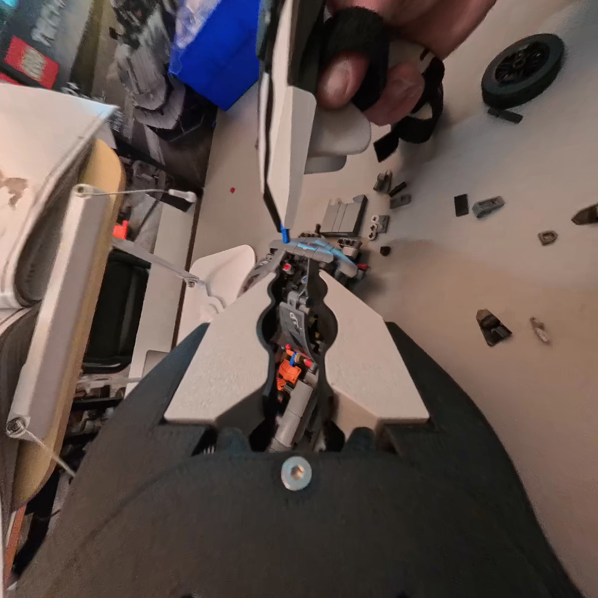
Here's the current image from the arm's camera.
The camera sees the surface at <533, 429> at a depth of 6 inches.
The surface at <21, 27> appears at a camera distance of 12 inches.
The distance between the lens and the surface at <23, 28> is 12 inches.
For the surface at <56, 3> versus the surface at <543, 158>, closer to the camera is the surface at <543, 158>.
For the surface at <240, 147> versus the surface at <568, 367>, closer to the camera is the surface at <568, 367>.
